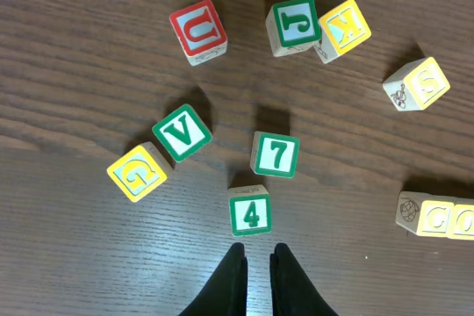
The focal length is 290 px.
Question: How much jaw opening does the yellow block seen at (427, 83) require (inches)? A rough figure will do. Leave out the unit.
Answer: 1

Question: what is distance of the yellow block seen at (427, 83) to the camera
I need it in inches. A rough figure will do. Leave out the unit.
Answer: 8

